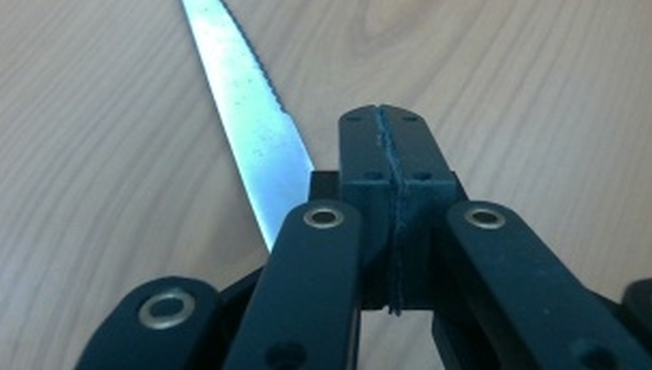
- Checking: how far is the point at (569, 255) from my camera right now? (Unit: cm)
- 15.0 centimetres
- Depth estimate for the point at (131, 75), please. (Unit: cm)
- 14.8 centimetres
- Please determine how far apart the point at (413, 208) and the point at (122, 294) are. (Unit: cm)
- 9.5 centimetres
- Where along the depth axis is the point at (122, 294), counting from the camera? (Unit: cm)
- 13.4 centimetres
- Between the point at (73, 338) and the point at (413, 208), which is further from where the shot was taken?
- the point at (73, 338)
